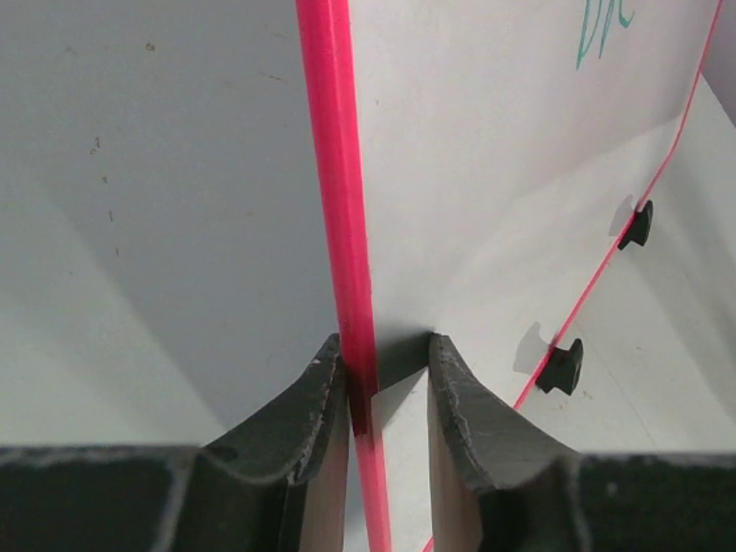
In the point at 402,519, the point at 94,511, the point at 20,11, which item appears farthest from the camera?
the point at 20,11

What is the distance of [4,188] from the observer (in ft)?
0.684

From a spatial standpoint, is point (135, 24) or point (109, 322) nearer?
point (109, 322)

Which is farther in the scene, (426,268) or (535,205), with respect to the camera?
(535,205)

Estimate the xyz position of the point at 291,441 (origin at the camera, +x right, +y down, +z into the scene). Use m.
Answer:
(-0.011, 0.023, 0.080)

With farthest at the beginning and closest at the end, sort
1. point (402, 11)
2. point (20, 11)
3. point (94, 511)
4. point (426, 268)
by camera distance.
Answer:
1. point (20, 11)
2. point (426, 268)
3. point (402, 11)
4. point (94, 511)

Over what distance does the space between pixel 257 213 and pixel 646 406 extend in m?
0.274

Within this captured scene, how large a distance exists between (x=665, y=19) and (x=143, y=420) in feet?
0.924

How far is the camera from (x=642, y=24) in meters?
0.221

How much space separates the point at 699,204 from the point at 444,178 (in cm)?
47.2

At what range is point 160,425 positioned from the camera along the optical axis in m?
0.208

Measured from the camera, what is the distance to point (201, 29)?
27.7 cm

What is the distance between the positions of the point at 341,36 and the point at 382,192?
3.1 cm

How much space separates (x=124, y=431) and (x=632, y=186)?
0.987 ft

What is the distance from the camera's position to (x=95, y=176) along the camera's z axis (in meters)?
0.227

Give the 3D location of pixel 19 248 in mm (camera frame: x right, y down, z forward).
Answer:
(-122, -9, 204)

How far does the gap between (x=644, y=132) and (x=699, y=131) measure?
1.031ft

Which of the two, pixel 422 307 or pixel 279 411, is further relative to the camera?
pixel 422 307

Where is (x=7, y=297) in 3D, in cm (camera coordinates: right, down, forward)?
(-12.2, 0.7, 19.8)

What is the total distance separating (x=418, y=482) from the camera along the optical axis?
181 mm

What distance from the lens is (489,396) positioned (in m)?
0.099

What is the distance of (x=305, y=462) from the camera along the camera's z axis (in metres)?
0.071

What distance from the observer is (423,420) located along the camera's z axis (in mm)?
163
